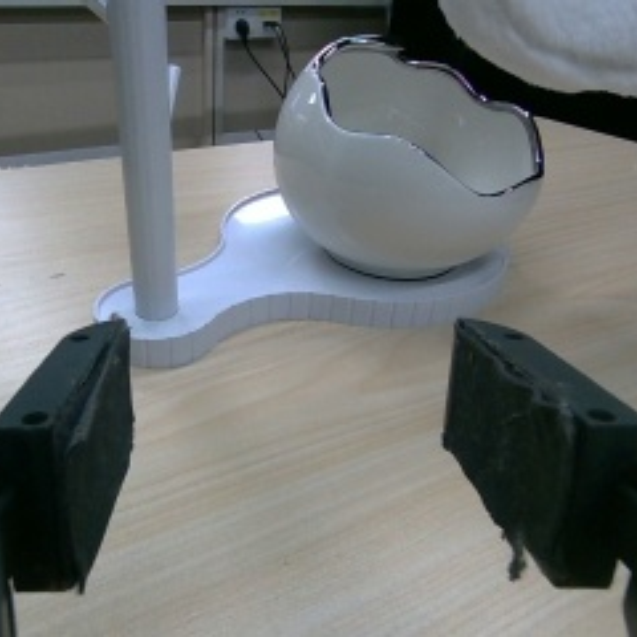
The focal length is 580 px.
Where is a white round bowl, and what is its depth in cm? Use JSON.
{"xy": [410, 157], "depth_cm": 24.0}
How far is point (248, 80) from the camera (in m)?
1.703
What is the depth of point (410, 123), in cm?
33.8
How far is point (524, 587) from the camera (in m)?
0.166
